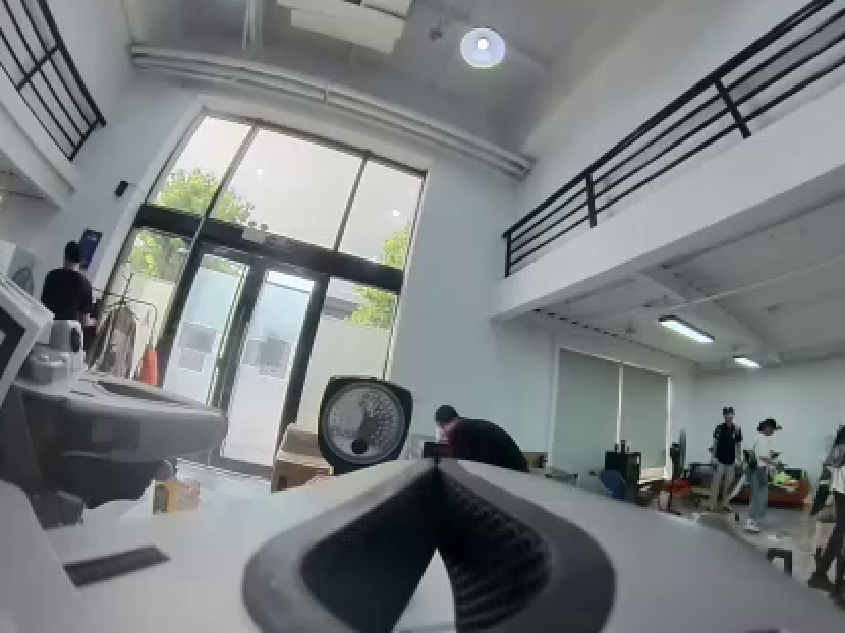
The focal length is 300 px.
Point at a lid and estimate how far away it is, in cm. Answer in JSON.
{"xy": [363, 424], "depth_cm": 81.8}
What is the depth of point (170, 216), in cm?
289.8
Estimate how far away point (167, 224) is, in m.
2.876
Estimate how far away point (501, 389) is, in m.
3.761
